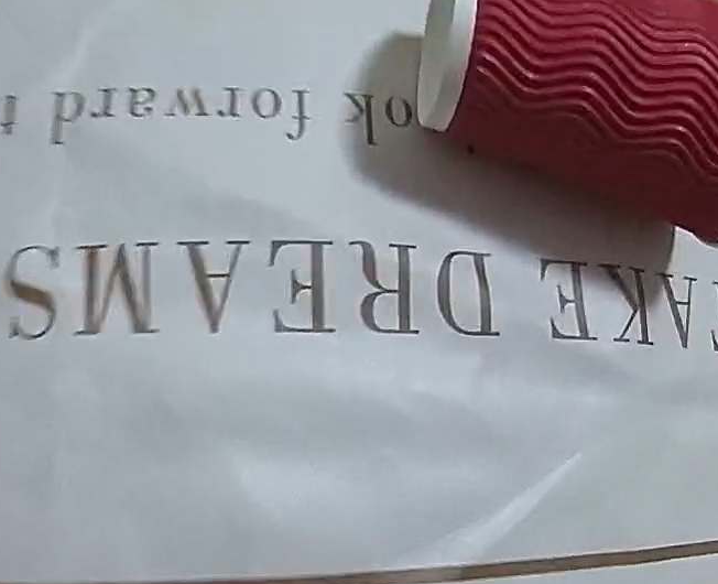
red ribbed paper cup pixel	column 615, row 92
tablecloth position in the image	column 284, row 433
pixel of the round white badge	round white badge not found
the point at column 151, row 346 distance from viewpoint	189 mm
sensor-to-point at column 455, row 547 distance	196 mm
